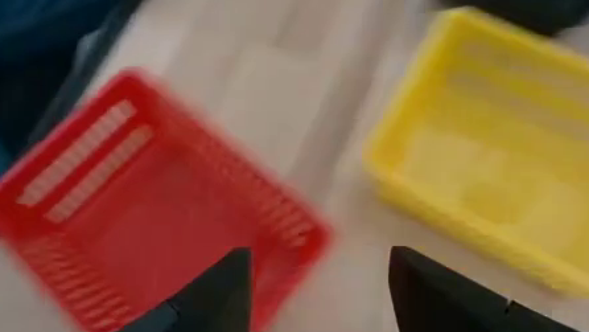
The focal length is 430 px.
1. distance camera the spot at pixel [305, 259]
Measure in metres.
approximately 0.202 m
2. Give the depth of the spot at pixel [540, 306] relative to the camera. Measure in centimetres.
approximately 23.7 cm
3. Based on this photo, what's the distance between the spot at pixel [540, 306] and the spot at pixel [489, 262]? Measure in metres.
approximately 0.035 m
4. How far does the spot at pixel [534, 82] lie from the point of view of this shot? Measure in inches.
approximately 9.7 in
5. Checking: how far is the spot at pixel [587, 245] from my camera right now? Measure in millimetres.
approximately 247 mm
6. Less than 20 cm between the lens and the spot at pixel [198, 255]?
no
